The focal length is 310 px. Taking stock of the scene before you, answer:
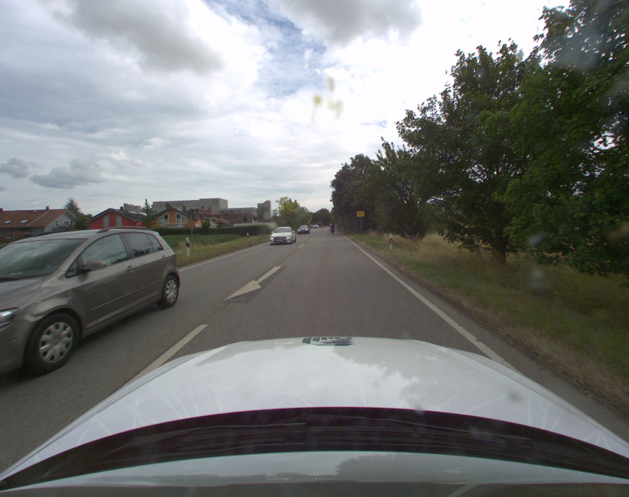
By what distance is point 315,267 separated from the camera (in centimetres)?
1062

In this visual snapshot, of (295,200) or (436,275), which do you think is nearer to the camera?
(436,275)

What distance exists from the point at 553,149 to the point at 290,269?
25.1ft

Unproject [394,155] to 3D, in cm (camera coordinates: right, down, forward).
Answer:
(518, -591, 1928)

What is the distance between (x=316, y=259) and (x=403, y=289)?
22.4ft

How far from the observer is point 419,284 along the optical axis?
7390 mm

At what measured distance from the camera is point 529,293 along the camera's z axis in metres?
5.87

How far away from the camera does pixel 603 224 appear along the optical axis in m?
4.03

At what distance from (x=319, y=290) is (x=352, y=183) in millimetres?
33221

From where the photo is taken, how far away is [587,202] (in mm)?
4185

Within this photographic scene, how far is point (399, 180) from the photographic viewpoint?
17340 millimetres

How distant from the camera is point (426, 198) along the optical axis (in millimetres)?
11104

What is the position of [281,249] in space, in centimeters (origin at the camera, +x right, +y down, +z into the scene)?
(-207, 1, 1999)

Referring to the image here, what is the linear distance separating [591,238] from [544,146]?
164 centimetres

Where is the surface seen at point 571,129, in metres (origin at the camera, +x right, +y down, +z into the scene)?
(3.96, -1.79, 4.46)

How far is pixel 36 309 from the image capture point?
3.75 meters

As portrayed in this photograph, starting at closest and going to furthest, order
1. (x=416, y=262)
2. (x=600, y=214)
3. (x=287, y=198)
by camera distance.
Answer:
(x=600, y=214) → (x=416, y=262) → (x=287, y=198)

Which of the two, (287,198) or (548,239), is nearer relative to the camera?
(548,239)

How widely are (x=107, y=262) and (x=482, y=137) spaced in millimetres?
7494

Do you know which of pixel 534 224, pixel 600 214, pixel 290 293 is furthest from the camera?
pixel 290 293

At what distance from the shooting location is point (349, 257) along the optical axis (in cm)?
1352

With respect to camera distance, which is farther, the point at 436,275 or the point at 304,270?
the point at 304,270

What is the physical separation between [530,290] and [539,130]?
3.01 metres
